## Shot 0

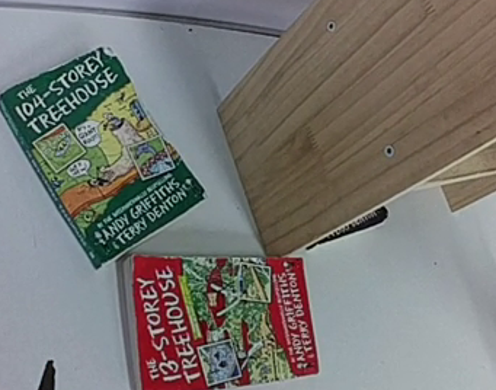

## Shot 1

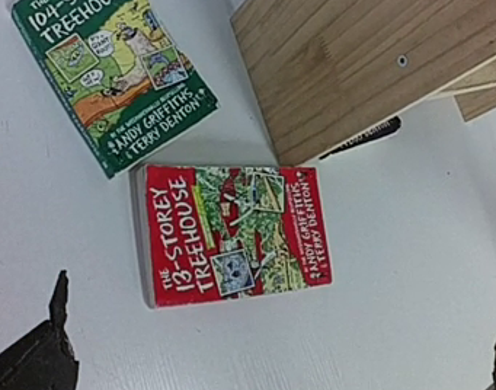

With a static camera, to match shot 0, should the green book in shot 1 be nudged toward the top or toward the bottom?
toward the bottom
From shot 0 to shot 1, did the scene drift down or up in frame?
up
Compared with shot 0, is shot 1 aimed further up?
no
